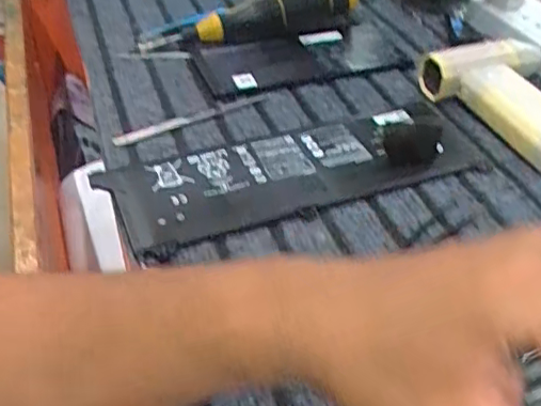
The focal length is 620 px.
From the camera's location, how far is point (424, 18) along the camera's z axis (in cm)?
63.9

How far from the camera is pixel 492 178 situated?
17.25 inches

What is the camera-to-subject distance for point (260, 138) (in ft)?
1.516

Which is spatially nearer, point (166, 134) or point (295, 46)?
point (166, 134)

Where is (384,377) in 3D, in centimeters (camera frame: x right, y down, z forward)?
(3.4, 5.2, 18.4)

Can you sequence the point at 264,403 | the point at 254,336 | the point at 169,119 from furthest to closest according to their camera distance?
the point at 169,119
the point at 264,403
the point at 254,336

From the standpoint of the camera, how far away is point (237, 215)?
1.285 feet

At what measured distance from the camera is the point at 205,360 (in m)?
0.227

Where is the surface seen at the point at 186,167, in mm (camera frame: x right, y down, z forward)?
(-58, -25, 432)

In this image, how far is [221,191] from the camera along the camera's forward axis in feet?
1.364

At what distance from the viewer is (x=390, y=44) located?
59.8cm

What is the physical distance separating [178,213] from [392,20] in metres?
0.347

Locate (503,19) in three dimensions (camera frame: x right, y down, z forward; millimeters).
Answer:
(229, -180, 608)

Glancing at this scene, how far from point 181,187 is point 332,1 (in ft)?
1.008

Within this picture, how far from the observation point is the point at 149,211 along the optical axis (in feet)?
1.314

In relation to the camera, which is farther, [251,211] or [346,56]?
[346,56]

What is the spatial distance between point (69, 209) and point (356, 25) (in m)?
0.333

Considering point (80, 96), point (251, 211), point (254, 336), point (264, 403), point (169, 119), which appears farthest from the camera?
point (80, 96)

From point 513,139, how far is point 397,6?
25.5 cm

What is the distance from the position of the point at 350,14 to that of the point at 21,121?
0.338 m

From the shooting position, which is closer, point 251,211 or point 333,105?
point 251,211

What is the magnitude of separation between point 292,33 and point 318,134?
171 mm

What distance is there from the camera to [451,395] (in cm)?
17.2
